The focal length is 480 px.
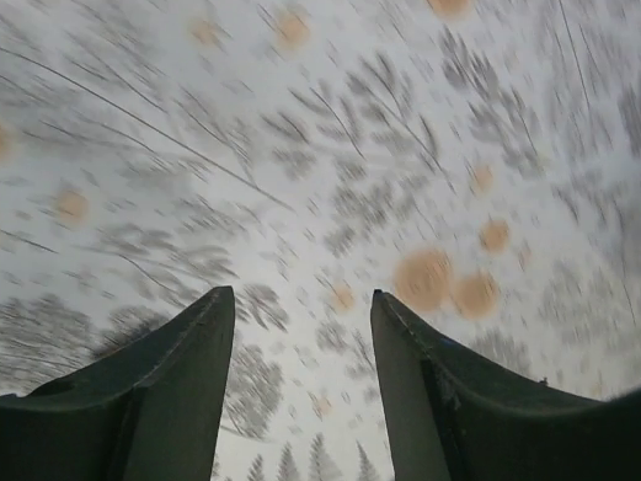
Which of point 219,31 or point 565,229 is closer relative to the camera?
point 219,31

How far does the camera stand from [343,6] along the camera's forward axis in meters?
0.236

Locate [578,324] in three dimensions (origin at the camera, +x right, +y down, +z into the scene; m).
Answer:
(0.180, 0.059, 0.340)

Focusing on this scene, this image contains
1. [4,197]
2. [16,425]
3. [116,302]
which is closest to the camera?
[16,425]

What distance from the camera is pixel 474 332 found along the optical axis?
0.308m

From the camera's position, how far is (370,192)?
0.861ft

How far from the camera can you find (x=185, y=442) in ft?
0.299

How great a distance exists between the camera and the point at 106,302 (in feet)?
0.742

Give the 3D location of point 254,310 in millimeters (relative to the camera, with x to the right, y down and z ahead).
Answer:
(-35, 37, 253)

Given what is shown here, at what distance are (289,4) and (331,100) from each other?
1.91 inches

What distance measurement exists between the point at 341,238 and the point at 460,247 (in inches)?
3.07

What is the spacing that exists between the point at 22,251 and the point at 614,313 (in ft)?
1.229

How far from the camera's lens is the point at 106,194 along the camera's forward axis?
8.52 inches

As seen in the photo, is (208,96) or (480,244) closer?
(208,96)

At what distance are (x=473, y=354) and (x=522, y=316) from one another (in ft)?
0.813

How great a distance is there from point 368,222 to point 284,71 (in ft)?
0.294

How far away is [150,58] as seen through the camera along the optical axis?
0.211 meters

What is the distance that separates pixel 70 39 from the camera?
0.653ft

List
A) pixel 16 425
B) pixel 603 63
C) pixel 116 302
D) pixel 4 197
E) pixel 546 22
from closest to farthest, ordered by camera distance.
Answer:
pixel 16 425
pixel 4 197
pixel 116 302
pixel 546 22
pixel 603 63

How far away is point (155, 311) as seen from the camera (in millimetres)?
235

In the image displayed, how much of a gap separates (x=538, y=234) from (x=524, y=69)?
101mm

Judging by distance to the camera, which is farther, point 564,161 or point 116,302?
point 564,161

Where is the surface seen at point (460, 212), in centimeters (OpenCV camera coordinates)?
(8.2, -1.7, 28.5)
